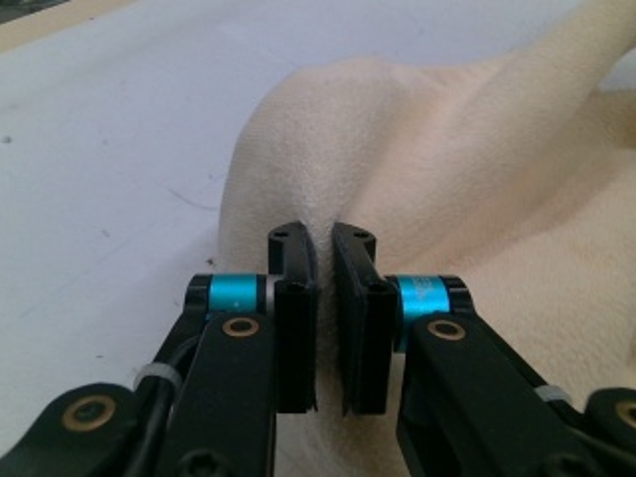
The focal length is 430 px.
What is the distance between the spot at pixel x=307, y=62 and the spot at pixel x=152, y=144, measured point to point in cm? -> 14.0
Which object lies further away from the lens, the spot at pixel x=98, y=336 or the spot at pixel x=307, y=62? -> spot at pixel x=307, y=62
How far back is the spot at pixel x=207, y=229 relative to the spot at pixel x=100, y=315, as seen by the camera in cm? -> 3.7
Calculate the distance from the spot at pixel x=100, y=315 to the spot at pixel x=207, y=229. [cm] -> 6.6
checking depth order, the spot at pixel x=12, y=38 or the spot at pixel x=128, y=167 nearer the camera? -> spot at pixel x=128, y=167
